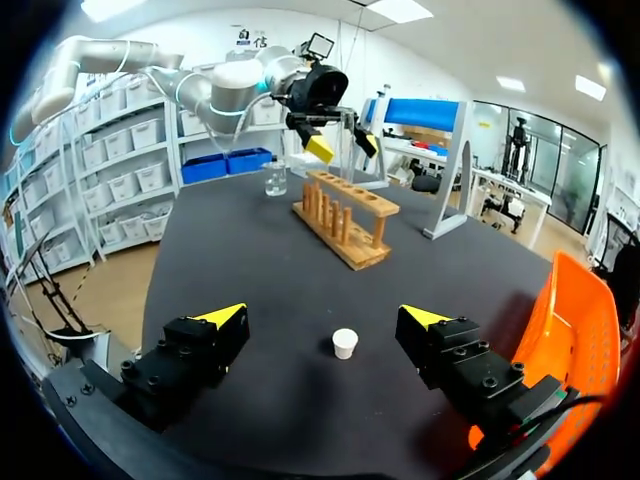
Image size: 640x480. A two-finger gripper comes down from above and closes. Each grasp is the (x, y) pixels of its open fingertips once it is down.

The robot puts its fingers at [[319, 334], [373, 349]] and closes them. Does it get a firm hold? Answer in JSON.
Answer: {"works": true}

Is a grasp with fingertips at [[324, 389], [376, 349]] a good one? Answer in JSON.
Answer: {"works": false, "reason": "slips"}

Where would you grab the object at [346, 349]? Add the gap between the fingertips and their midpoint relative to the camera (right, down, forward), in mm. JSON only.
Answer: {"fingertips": [[320, 345], [366, 351]], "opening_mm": 43, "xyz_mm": [18, 107, 175]}

